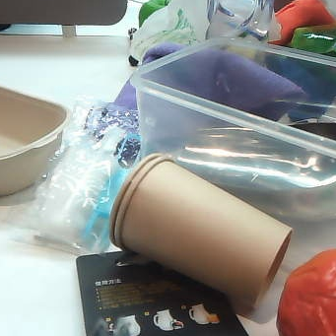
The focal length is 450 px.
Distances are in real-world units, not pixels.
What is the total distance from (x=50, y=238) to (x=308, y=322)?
18.2 cm

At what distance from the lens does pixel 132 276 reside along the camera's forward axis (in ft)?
0.960

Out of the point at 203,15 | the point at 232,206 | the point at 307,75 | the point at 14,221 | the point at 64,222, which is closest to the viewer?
the point at 232,206

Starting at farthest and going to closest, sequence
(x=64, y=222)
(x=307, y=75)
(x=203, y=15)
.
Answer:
(x=203, y=15)
(x=307, y=75)
(x=64, y=222)

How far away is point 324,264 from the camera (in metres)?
0.221

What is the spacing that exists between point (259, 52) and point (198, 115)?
6.05 inches

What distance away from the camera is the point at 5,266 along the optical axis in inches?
11.83

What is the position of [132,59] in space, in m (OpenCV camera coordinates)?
(-0.052, -0.158, 0.649)

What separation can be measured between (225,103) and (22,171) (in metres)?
0.202

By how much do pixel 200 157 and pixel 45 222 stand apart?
0.119 metres

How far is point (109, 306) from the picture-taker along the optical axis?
0.268m

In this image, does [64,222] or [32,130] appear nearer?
[64,222]

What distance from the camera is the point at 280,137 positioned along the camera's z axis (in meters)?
0.273

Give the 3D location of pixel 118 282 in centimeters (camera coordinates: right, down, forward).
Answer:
(-3.2, 7.3, 28.7)

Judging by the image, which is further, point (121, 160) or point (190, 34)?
point (190, 34)

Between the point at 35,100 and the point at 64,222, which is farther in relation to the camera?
the point at 35,100

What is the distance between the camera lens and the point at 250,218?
10.51 inches

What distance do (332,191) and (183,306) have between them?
11.3 centimetres

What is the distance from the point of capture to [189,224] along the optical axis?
262mm

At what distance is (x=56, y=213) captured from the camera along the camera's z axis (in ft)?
1.024

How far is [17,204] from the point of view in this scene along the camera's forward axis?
1.179 feet

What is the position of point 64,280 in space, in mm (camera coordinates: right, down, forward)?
(-68, 73, 291)

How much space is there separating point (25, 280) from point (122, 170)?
11.1cm
